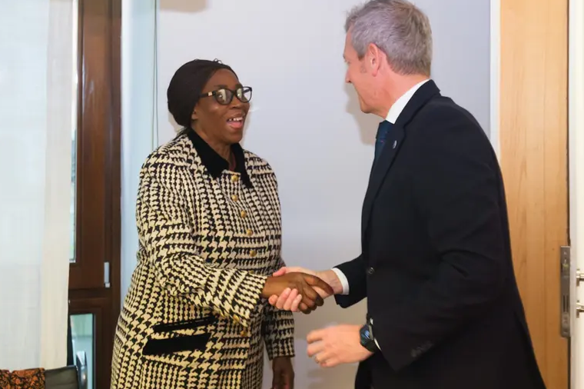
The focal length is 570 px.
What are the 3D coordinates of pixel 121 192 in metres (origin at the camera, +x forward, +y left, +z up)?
(2.29, 0.68, 0.01)

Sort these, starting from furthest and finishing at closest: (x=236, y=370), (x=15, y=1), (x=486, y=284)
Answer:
(x=15, y=1), (x=236, y=370), (x=486, y=284)

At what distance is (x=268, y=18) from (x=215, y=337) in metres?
1.28

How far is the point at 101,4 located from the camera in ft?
7.34

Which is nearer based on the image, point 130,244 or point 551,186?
point 551,186

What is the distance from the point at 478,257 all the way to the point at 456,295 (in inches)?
3.4

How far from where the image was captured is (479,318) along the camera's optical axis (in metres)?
1.22

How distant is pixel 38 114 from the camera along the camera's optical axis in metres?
1.96

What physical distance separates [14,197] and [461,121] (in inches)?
58.8

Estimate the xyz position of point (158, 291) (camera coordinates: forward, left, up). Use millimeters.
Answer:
(1611, 376, -274)

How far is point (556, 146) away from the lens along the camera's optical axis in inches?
74.5

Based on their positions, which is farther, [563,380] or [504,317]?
[563,380]

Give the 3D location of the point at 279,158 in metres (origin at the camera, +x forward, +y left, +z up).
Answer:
(2.28, 0.05, 0.14)

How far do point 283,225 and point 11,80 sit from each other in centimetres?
110

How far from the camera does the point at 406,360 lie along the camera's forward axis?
1.16m

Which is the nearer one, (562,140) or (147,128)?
(562,140)

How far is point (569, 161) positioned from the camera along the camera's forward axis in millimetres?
1850

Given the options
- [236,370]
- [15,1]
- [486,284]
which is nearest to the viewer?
[486,284]

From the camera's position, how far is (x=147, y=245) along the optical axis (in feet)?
5.13

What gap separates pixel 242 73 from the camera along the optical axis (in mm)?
2219

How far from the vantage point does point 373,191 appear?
4.31ft

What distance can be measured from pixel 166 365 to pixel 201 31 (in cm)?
124

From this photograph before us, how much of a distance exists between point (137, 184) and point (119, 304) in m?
0.48
